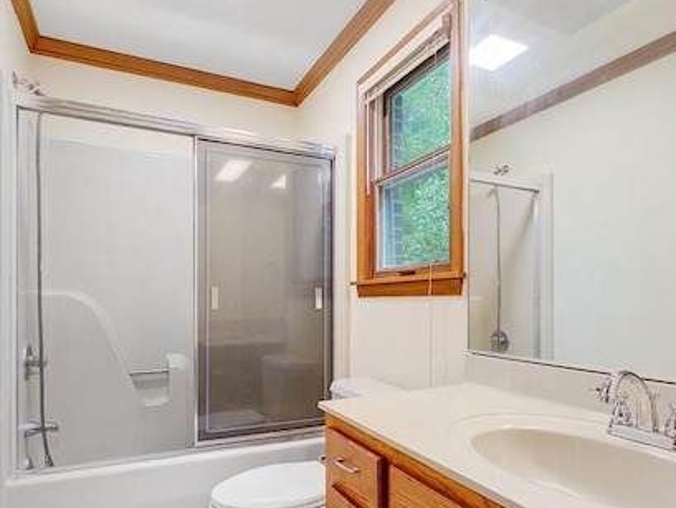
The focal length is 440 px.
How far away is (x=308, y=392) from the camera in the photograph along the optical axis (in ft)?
7.66

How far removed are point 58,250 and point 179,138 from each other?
887 mm

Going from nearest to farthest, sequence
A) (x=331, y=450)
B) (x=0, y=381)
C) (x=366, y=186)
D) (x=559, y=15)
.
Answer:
(x=331, y=450)
(x=559, y=15)
(x=0, y=381)
(x=366, y=186)

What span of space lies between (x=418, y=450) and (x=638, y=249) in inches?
28.0

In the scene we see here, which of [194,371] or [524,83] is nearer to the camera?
[524,83]

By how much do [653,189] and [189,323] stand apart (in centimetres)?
213

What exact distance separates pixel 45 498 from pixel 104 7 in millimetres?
2190

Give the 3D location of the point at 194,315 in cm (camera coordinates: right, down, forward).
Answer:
(-73, 32, 219)

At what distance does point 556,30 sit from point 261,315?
174cm

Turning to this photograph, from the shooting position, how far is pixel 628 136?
1084 mm

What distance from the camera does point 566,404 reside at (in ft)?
3.60

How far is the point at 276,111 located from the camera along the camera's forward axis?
10.1 feet

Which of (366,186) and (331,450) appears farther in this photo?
(366,186)

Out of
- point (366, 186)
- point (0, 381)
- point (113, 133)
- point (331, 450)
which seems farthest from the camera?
point (113, 133)

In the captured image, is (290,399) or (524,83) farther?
(290,399)

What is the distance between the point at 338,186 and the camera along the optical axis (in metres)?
2.39

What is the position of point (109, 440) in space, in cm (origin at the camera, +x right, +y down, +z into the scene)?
(-113, 93, 206)

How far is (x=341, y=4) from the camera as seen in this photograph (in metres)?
2.16

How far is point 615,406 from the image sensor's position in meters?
0.90

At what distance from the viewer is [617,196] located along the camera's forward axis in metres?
1.10

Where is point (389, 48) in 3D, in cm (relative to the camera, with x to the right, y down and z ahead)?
(22, -88, 202)

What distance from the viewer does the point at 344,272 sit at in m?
2.31

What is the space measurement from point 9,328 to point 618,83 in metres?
2.15
